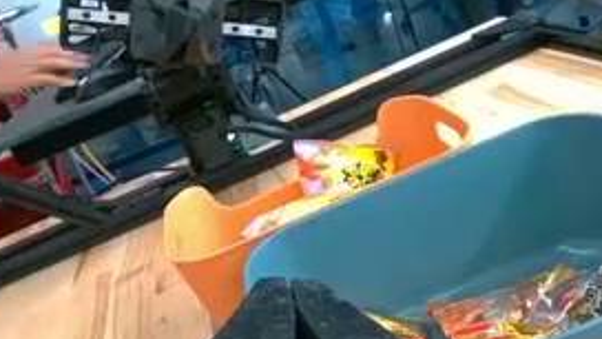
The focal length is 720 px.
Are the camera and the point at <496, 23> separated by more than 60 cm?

yep

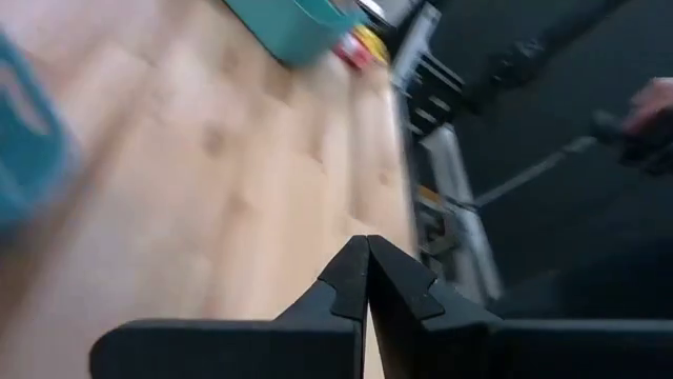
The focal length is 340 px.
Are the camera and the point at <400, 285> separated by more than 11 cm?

nope

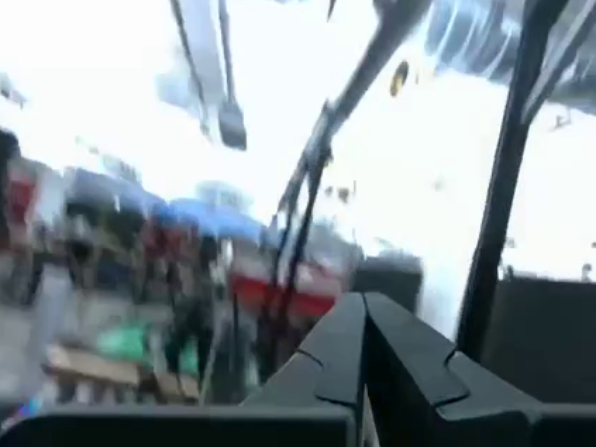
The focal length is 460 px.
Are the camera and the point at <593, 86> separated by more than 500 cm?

nope

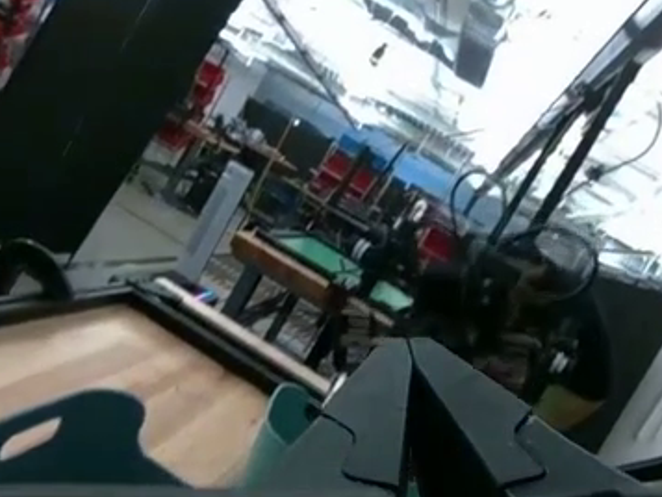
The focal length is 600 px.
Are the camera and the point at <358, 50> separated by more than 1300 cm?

nope

